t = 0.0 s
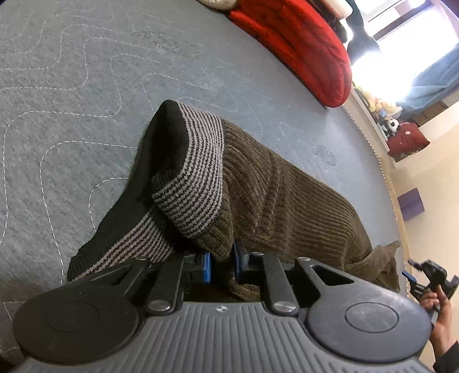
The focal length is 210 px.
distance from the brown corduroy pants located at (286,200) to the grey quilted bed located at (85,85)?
0.234 metres

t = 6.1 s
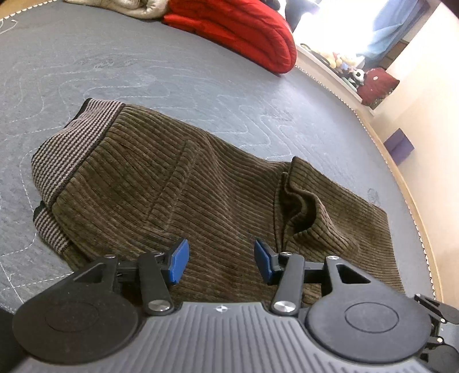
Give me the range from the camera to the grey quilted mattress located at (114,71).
0.355 metres

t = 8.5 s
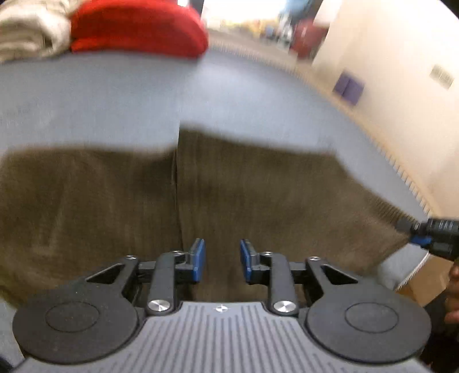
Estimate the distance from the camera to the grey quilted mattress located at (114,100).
0.432 metres

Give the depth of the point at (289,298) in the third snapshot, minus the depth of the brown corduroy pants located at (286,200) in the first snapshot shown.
-0.126 metres

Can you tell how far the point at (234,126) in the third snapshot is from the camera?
0.507 metres

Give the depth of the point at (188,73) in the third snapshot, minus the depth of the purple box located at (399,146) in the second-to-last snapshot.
-0.518 metres

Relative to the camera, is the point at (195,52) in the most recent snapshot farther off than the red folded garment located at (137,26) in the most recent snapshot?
Yes

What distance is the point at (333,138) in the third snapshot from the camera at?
0.716 metres

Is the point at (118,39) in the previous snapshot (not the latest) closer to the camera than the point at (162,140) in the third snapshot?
No

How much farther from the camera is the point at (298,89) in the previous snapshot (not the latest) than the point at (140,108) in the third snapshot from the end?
0.706 metres

